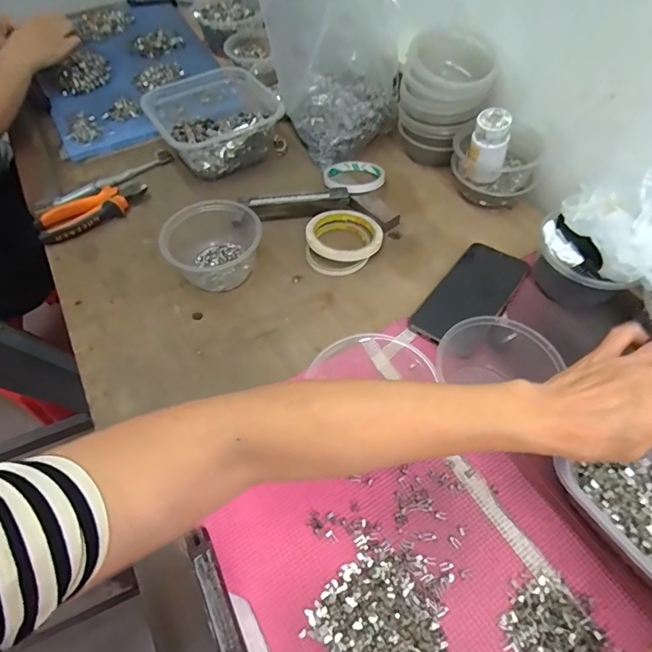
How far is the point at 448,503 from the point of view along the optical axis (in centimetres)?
39.2

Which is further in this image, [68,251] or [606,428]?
[68,251]

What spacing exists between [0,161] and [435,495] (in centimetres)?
92.6

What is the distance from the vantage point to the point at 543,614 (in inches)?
13.35

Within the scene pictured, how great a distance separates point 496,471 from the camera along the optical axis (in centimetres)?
40.8

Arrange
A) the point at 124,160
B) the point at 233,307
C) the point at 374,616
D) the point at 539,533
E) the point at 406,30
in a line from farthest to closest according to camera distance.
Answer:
the point at 124,160
the point at 406,30
the point at 233,307
the point at 539,533
the point at 374,616

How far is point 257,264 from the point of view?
0.561m

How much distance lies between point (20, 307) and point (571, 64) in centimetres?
99.0

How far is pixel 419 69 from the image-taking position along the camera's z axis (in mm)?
584

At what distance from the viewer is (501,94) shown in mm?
582

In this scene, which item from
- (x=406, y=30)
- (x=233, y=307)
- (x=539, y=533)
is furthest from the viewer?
(x=406, y=30)

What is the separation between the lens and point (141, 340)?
1.653 ft

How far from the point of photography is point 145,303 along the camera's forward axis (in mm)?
539

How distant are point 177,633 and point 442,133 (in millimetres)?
648

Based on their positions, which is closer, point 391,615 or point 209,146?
point 391,615

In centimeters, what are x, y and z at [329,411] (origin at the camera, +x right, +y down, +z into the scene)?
(0.2, 5.7, 30.0)

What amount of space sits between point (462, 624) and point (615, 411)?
19.7 centimetres

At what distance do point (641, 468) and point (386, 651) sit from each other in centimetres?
27.2

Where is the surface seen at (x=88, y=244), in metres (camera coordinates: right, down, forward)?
(-0.314, -0.107, 0.589)

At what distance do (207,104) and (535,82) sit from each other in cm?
50.9

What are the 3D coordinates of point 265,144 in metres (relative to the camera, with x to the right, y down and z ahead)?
(-0.091, -0.271, 0.668)

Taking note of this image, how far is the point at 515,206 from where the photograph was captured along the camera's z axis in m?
0.608

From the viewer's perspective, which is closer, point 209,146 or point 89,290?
point 89,290
